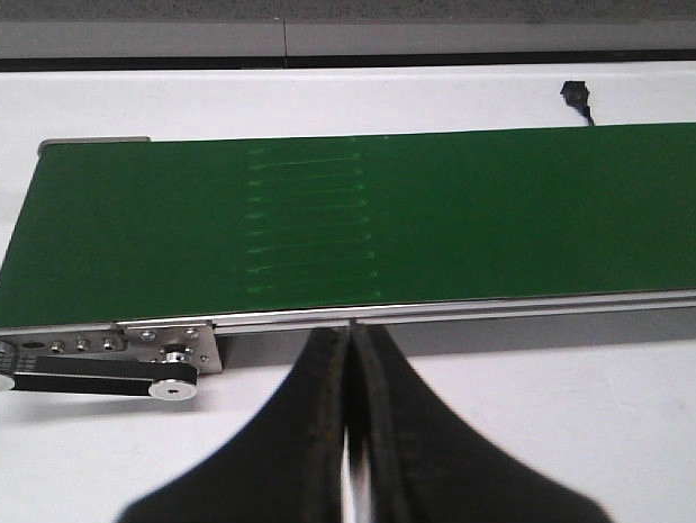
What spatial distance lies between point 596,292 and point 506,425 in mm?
103

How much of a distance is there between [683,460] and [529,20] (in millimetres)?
410

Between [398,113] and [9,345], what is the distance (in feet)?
1.24

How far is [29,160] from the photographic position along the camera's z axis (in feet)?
1.58

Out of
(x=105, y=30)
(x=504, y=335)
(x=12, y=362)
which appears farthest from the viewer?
(x=105, y=30)

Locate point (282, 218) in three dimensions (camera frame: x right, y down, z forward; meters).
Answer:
(-0.044, -0.029, 0.367)

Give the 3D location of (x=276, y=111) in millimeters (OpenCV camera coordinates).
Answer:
(-70, -145, 529)

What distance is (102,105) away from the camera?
20.66 inches

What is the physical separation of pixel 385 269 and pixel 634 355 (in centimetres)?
19.5

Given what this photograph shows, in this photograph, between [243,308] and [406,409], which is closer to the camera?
[406,409]

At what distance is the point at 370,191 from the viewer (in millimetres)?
382

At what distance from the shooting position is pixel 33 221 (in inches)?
14.17

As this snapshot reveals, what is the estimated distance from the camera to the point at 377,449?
0.07 metres

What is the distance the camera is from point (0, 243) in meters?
0.43

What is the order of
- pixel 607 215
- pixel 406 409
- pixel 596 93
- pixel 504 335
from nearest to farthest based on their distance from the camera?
pixel 406 409 < pixel 607 215 < pixel 504 335 < pixel 596 93

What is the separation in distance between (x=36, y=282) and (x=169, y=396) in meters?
0.10

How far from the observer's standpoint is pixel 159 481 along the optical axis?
337mm

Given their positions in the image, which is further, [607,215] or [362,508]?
[607,215]

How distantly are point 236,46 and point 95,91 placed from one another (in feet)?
0.48

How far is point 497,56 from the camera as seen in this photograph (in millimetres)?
585

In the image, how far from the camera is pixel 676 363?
394mm

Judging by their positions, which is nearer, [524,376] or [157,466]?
[157,466]

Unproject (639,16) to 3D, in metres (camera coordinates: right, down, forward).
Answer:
(0.291, -0.245, 0.547)
